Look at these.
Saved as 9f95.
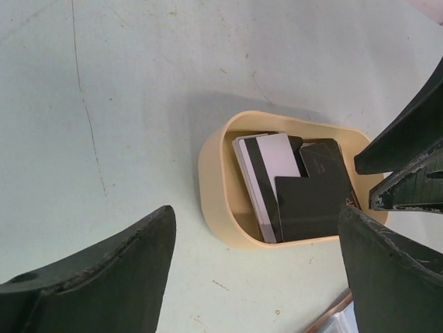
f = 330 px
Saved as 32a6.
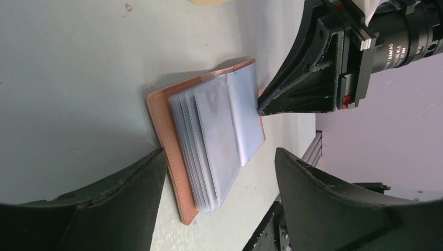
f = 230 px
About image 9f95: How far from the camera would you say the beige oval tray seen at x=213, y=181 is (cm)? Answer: 23.1 centimetres
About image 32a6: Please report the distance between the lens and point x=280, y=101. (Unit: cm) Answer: 24.2 centimetres
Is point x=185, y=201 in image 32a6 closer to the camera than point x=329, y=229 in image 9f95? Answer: yes
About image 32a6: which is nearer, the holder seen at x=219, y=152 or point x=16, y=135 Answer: point x=16, y=135
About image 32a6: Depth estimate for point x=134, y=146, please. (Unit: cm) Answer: 13.5 centimetres
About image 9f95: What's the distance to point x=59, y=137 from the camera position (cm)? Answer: 22.2 centimetres
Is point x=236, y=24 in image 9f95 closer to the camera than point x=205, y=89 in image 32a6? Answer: no
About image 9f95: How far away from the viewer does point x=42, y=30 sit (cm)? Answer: 23.6 centimetres
